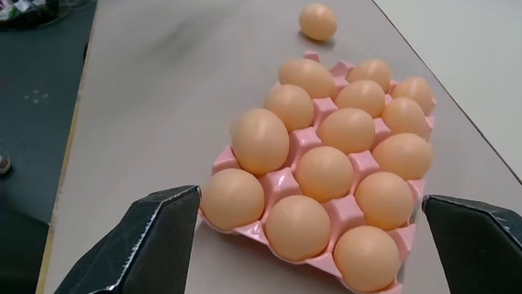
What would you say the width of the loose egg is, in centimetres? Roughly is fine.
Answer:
5
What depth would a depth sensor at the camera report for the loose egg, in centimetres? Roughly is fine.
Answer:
42
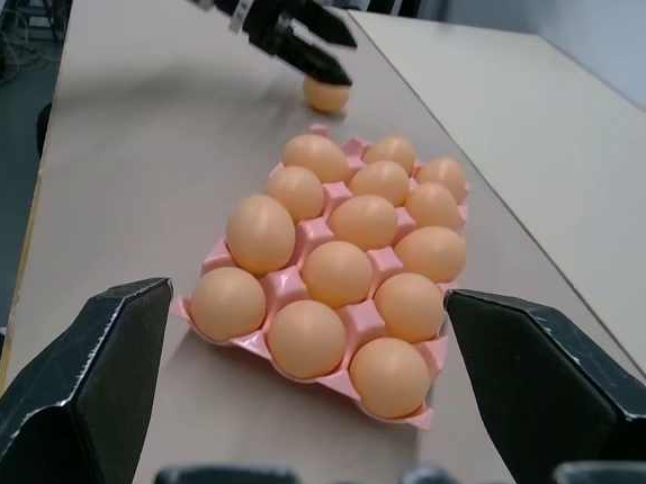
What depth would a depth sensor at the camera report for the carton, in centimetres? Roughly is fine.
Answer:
21
